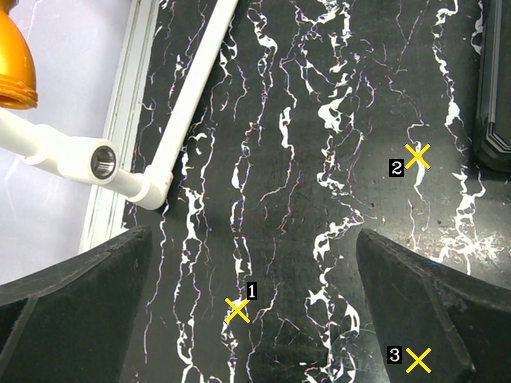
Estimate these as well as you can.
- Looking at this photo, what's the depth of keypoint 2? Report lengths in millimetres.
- 353mm
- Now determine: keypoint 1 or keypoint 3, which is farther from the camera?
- keypoint 1
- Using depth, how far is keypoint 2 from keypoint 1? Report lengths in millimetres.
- 244mm
